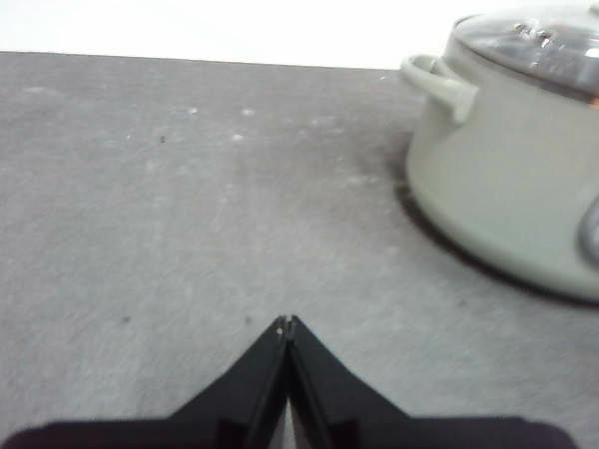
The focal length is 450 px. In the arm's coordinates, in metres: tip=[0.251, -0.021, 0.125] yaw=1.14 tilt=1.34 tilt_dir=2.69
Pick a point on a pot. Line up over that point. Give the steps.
Pot: at (509, 170)
Going straight down, the gripper lands: below the image
Offset right in the image ≈ 0.141 m
Offset up in the image ≈ 0.167 m
Image right, in the arm's axes = (cos(yaw), sin(yaw)) = (cos(1.14), sin(1.14)) = (0.418, 0.909)
Image up, in the arm's axes = (-sin(yaw), cos(yaw)) = (-0.909, 0.418)
Move = offset right × image right + offset up × image up = 0.141 × (0.418, 0.909) + 0.167 × (-0.909, 0.418) = (-0.093, 0.198) m
Target = tip + move = (0.251, -0.021) + (-0.093, 0.198) = (0.158, 0.177) m
Length of the move = √((-0.093)² + 0.198²) = 0.219 m
Already lined up (within 0.02 m)? 0.219 ≥ 0.02, so no
